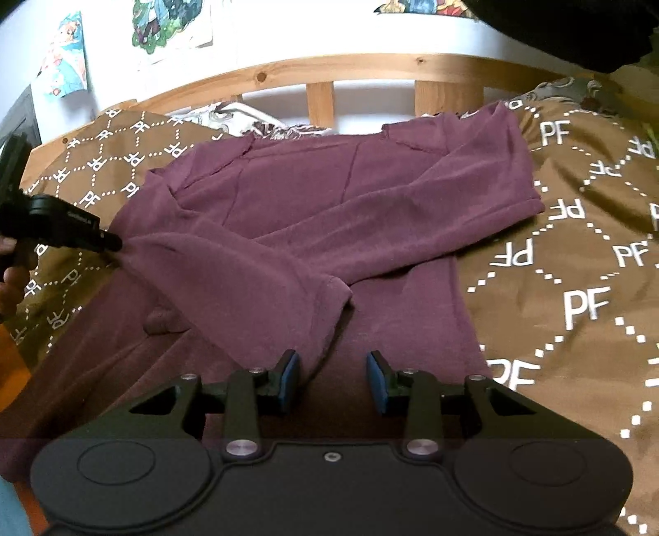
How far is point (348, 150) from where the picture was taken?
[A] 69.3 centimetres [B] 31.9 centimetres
[B] 31.9 centimetres
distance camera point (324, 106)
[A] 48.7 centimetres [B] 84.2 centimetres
[A] 48.7 centimetres
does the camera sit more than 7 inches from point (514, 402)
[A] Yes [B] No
[B] No
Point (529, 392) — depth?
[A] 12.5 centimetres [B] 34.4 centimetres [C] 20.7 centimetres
[A] 12.5 centimetres
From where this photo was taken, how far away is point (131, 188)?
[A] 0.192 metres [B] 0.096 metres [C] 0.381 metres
[C] 0.381 metres
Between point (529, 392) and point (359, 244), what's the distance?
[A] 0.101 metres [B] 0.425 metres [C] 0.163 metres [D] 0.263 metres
[C] 0.163 metres
